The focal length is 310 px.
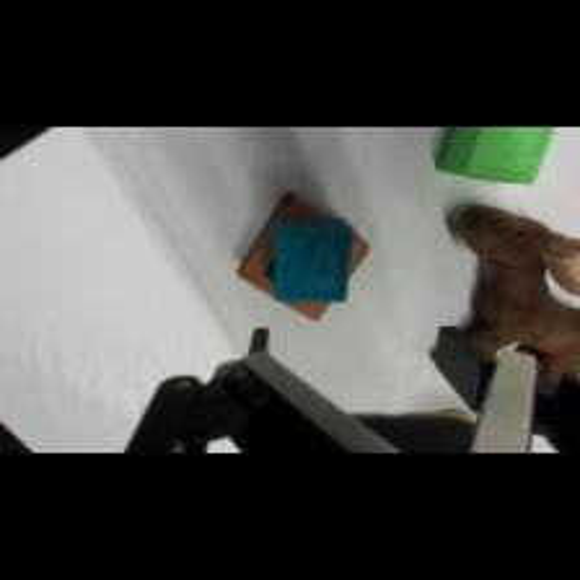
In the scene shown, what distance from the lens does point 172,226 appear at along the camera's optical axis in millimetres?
303

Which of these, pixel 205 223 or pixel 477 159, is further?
pixel 205 223

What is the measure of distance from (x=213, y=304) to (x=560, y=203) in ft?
1.166

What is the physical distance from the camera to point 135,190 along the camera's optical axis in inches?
11.45

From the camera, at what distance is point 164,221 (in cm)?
30.1

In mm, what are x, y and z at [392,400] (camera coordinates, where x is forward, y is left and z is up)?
(381, -123, -130)

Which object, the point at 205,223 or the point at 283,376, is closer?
the point at 283,376

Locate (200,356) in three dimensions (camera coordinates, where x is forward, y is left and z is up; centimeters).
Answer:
(35.5, 10.3, -7.1)

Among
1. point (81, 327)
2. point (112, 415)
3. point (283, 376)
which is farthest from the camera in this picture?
point (112, 415)

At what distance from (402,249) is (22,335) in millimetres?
417

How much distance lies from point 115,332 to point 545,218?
0.457m

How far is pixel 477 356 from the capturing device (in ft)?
0.393

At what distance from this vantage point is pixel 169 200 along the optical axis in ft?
0.966

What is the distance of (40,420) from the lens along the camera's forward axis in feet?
1.258

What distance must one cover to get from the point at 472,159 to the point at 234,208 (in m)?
0.203

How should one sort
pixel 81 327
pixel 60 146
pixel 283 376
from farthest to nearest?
pixel 81 327
pixel 60 146
pixel 283 376

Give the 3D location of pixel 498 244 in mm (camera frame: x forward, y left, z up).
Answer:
(264, -175, 42)

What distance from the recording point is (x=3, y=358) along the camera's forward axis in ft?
1.155

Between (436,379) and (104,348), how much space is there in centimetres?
38.3

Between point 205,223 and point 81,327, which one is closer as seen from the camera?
point 205,223

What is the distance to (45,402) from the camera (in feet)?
1.228

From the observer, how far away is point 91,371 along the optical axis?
1.182ft

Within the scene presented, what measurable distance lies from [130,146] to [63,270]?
0.475ft
